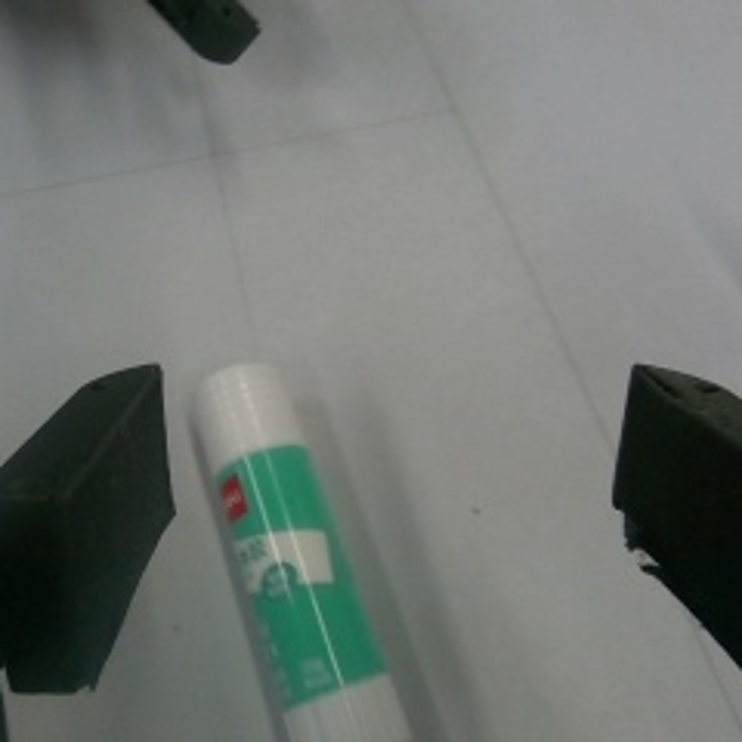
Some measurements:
To pick up the white cap seen at [245, 415], how wide is it across?
(a) 0.9 in
(b) 0.5 in
(c) 1.7 in
(d) 0.3 in
a
How far away from the viewer does the small cylindrical bottle sit?
(a) 3.0 in
(b) 5.4 in
b
From this vantage point, how far off is the white cap seen at [245, 415]?
(a) 27.4 in
(b) 55.9 in
(c) 13.4 in
(d) 6.6 in
d
